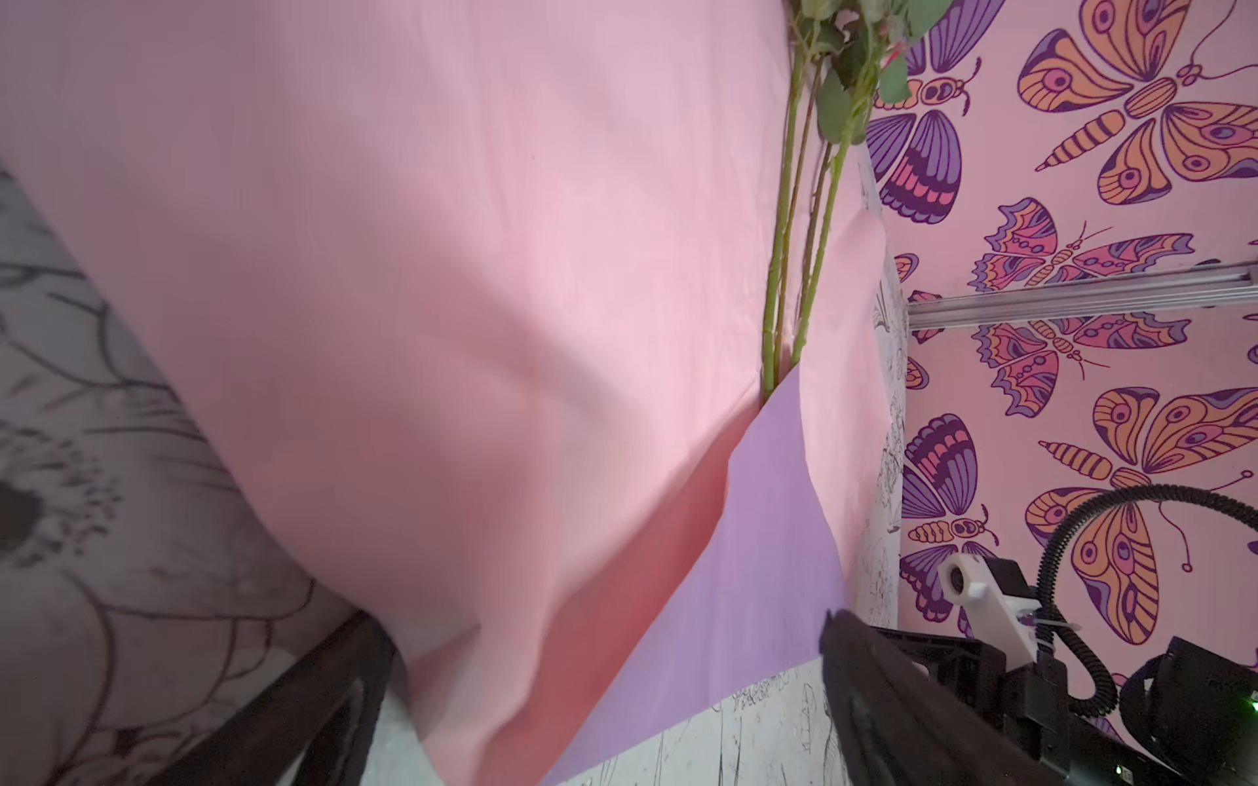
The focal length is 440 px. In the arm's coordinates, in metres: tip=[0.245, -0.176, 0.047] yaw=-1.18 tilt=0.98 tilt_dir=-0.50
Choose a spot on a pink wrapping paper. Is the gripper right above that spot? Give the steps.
Pink wrapping paper: at (417, 222)
Going straight down, the gripper lands at: (489, 594)
Gap right in the picture ≈ -0.025 m
Gap up in the picture ≈ 0.087 m
Picture right, in the arm's axes = (cos(yaw), sin(yaw)) = (cos(-1.18), sin(-1.18)) = (0.381, -0.925)
Picture up, in the arm's axes = (-sin(yaw), cos(yaw)) = (0.925, 0.381)
Move = gap right · picture right + gap up · picture up = -0.025 · (0.381, -0.925) + 0.087 · (0.925, 0.381) = (0.071, 0.056) m
Goal = tip + move = (0.245, -0.176) + (0.071, 0.056) = (0.316, -0.120) m
Distance to move = √(0.071² + 0.056²) = 0.090 m
Lined up (within 0.02 m)? 0.090 ≥ 0.02, so no
